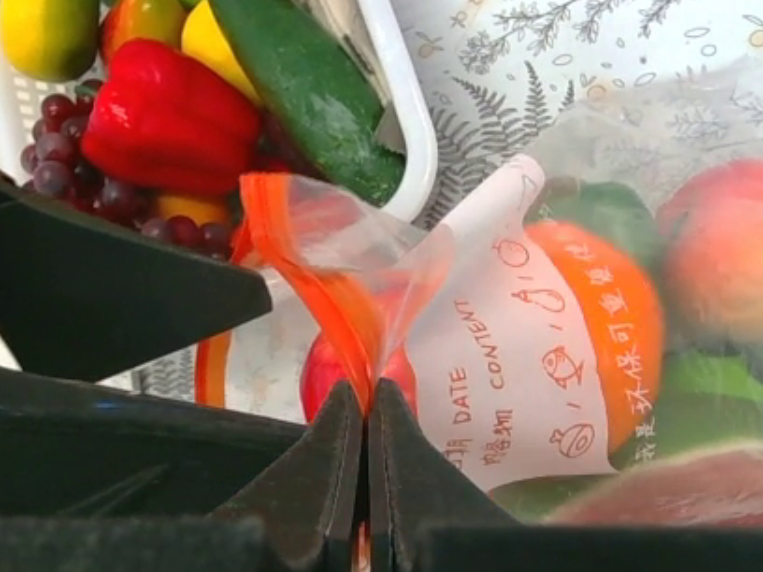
estimated depth of the red pepper at x=169, y=126 (centimeters) = 38
estimated depth of the cucumber at x=305, y=79 (centimeters) = 34
the red pepper at x=169, y=126 aperture needed (centimeters) = 9
